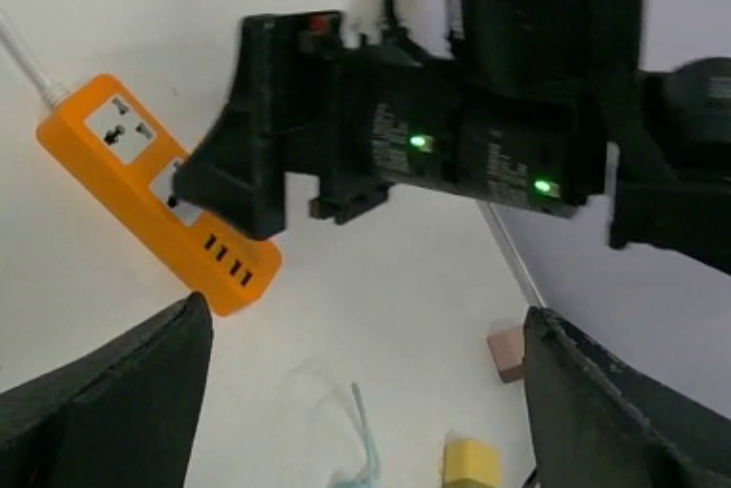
<question>What depth would a depth sensor at the camera report for the yellow plug block at (102, 134)? [metres] Reply in plain English.</question>
<answer>The camera's distance to the yellow plug block at (102, 134) comes out to 0.417 m.</answer>
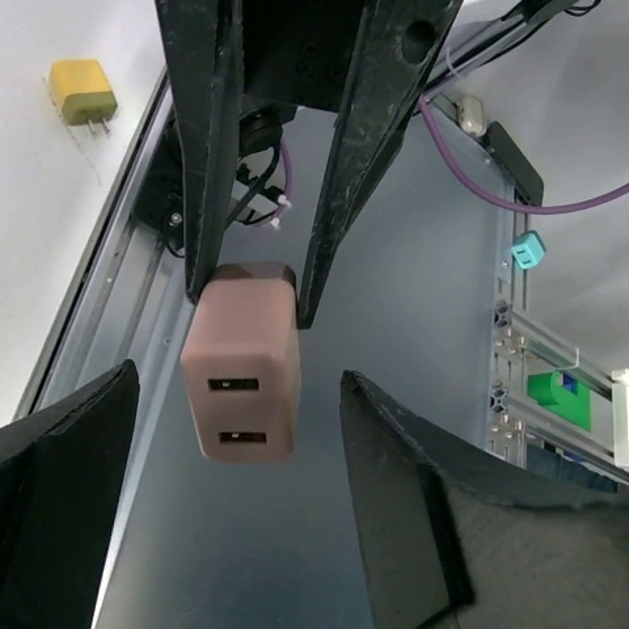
<question>What depth would a depth sensor at the camera report for the plug at (241, 366)? [metres] Reply in plain English.</question>
<answer>The camera's distance to the plug at (241, 366) comes out to 0.120 m.</answer>
